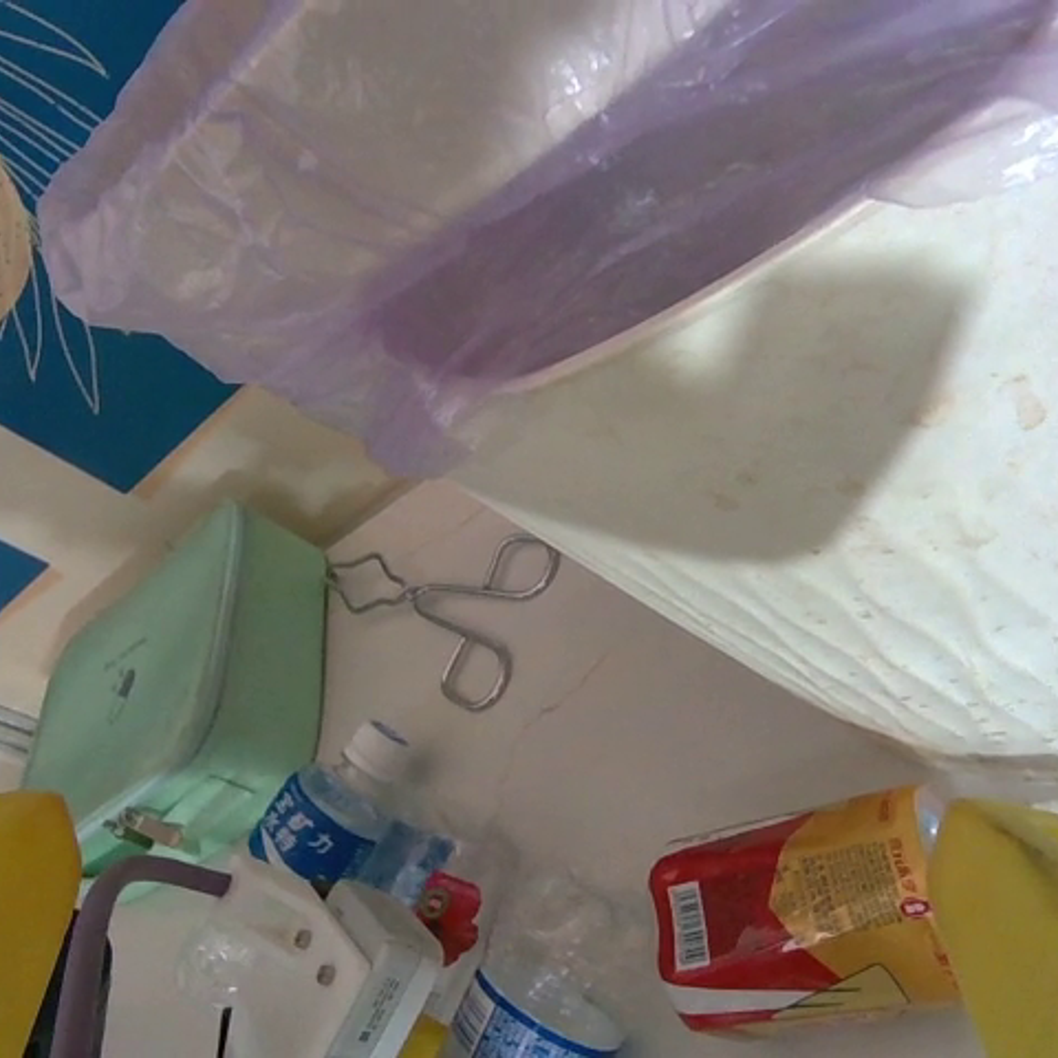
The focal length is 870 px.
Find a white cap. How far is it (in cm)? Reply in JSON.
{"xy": [375, 750], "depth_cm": 46.1}
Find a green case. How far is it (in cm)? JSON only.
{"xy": [179, 715], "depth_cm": 50.9}
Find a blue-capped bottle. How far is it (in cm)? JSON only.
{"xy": [331, 810], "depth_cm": 41.8}
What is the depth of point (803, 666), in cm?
21.6
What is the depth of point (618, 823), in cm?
37.1
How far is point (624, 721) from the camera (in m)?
0.40
